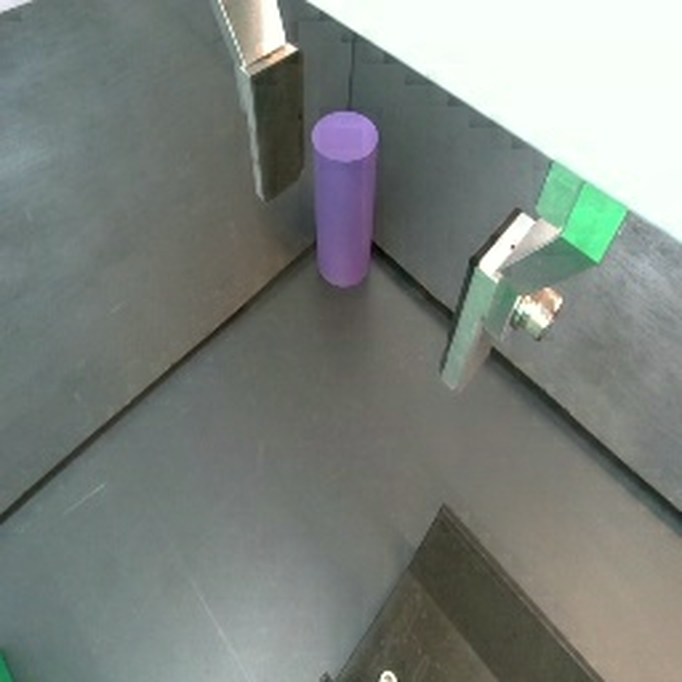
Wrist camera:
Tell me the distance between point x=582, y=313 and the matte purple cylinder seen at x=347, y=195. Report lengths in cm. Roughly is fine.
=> 19 cm
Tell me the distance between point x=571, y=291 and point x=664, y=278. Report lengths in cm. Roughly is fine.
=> 6 cm
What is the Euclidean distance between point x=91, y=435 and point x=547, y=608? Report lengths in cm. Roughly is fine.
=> 32 cm
